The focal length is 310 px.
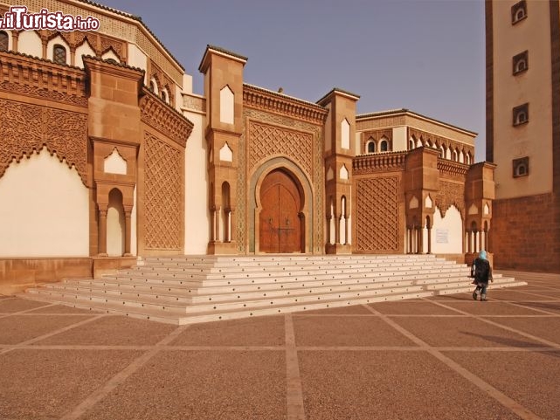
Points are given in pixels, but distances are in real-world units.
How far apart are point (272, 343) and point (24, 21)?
13112 millimetres

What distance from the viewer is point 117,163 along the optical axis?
26.3 ft

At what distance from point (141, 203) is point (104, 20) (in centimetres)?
735

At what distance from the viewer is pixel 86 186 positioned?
26.1 ft

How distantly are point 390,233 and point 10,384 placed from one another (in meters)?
13.2

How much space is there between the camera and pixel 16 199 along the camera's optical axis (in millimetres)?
7341

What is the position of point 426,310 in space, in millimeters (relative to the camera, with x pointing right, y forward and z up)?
(2859, 5953, -1955)

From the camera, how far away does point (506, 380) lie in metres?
2.79

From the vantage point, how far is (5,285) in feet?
23.3

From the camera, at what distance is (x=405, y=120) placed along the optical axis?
17.2 metres

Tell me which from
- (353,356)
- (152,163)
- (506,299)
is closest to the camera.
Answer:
(353,356)

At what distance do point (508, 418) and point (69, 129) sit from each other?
32.2 feet

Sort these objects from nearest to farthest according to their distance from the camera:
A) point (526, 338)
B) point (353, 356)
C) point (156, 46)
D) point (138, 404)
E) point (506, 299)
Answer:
point (138, 404) < point (353, 356) < point (526, 338) < point (506, 299) < point (156, 46)

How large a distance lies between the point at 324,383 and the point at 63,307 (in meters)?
5.72

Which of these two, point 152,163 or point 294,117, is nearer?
point 152,163

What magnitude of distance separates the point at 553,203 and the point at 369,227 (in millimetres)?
9111

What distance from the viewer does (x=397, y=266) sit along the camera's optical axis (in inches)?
374

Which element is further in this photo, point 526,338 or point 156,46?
point 156,46

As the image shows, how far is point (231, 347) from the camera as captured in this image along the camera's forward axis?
3688 millimetres

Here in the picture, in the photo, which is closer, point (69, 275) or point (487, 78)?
point (69, 275)

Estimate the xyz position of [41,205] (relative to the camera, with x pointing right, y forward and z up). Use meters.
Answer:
(-5.81, 7.54, 0.11)

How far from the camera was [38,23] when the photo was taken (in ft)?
34.1

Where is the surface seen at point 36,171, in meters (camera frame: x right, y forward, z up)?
(-5.95, 7.56, 0.94)
